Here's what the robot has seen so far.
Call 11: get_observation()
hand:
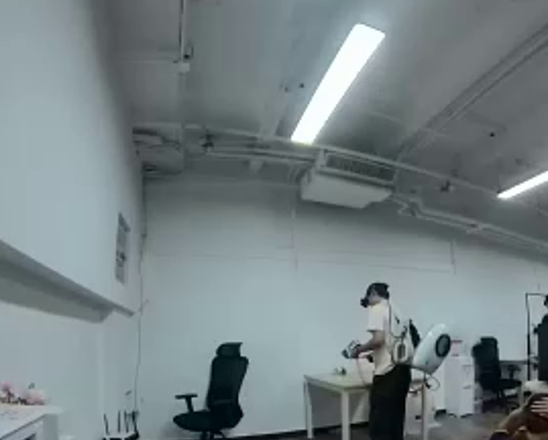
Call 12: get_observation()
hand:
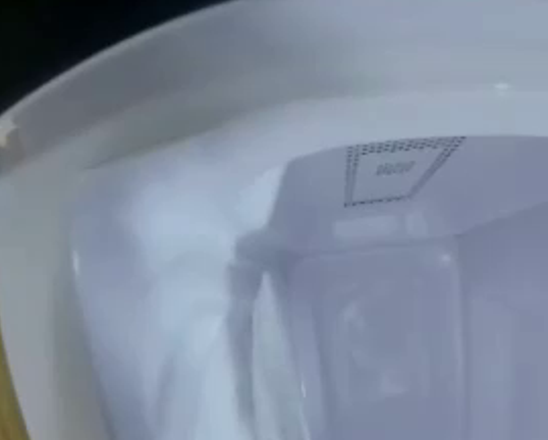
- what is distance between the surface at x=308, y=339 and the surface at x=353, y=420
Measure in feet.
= 0.3
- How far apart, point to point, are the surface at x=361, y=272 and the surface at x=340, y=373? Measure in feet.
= 0.4
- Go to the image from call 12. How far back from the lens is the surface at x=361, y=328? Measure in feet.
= 0.9
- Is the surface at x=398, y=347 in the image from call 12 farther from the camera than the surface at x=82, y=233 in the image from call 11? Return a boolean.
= false
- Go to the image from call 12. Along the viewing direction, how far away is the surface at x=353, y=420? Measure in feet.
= 0.9
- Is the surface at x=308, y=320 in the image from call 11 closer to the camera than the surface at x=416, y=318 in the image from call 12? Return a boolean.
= false
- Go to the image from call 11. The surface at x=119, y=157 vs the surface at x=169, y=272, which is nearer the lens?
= surface at x=119, y=157
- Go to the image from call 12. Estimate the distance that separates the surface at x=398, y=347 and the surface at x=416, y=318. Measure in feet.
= 0.1
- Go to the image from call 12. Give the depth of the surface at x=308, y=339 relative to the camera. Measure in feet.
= 0.9
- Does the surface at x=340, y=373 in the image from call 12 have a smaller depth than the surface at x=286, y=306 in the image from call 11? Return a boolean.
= true
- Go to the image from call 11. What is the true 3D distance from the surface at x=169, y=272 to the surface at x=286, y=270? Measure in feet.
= 4.4
